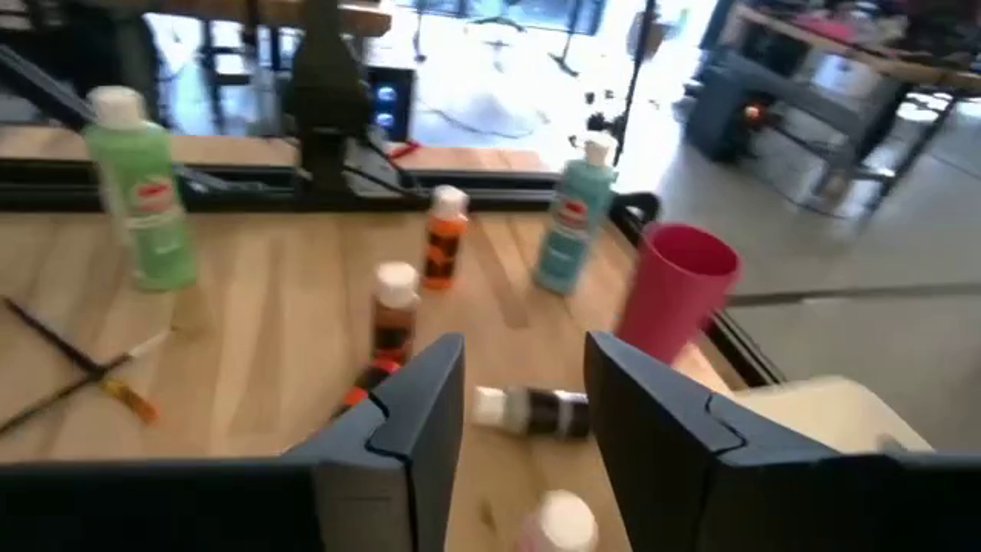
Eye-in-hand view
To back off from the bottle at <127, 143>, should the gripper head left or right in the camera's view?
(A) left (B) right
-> (B) right
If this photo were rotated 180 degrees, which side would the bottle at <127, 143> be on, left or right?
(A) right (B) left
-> (A) right
